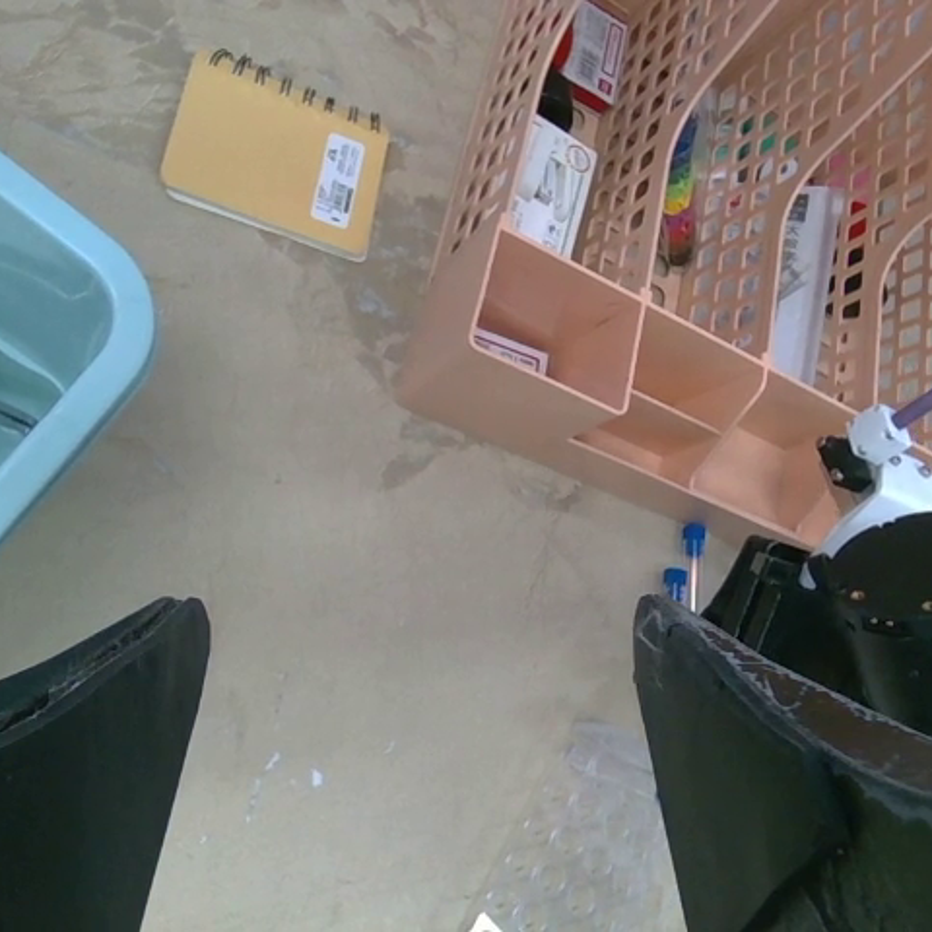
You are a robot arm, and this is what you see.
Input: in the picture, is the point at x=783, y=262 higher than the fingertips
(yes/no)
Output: Yes
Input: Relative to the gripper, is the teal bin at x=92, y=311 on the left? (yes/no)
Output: Yes
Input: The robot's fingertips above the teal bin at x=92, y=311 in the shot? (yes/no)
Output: No
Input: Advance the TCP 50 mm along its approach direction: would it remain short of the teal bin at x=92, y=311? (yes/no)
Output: Yes
